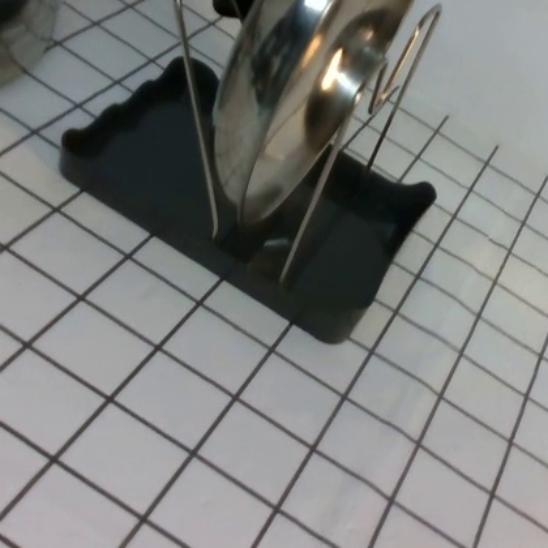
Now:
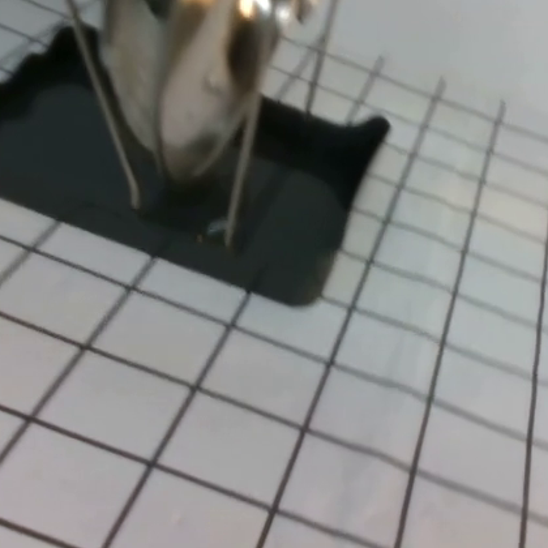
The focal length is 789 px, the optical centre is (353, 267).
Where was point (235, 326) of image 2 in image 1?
[275, 351]
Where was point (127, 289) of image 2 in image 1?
[196, 303]
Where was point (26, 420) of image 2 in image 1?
[107, 400]
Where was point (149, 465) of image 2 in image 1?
[191, 453]
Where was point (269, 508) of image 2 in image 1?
[273, 507]
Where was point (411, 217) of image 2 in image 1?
[440, 276]
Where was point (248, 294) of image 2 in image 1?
[290, 325]
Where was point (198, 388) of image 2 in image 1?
[238, 398]
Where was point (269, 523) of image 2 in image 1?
[271, 519]
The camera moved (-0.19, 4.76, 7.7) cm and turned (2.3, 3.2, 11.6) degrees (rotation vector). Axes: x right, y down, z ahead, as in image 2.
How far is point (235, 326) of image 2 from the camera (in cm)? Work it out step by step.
Same point in image 1: (275, 351)
Lens distortion: small
Corrected for the turn = (275, 351) rotated by (-2.3, -3.2, -11.6) degrees = (252, 402)
Disparity in y = 402 − 326 = 76 px
Pixels from centre = 402 − 267 = 135 px
Depth = (focal length × move down − pixels from centre × move ahead) / disparity = (789 × 4.76 − 135 × 7.7) / 76 = (3755.64 − 1039.5) / 76 = 2716.14 / 76 = 35.7 cm
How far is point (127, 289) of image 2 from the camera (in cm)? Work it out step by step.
Same point in image 1: (196, 303)
Lens distortion: small
Corrected for the turn = (196, 303) rotated by (-2.3, -3.2, -11.6) degrees = (163, 371)
Disparity in y = 371 − 289 = 82 px
Pixels from centre = 371 − 267 = 104 px
Depth = (focal length × move down − pixels from centre × move ahead) / disparity = (789 × 4.76 − 104 × 7.7) / 82 = (3755.64 − 800.8) / 82 = 2954.84 / 82 = 36.0 cm
